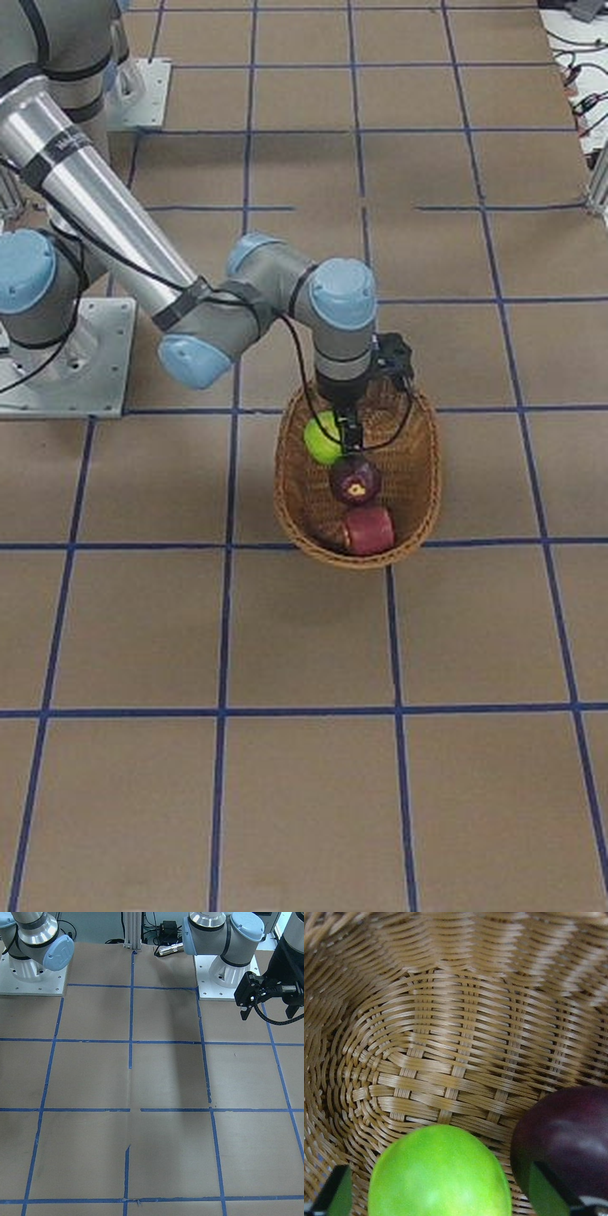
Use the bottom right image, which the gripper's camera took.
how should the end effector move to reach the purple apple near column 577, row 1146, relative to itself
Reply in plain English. Head 3 inches to the right, 1 inch up and 0 inches back.
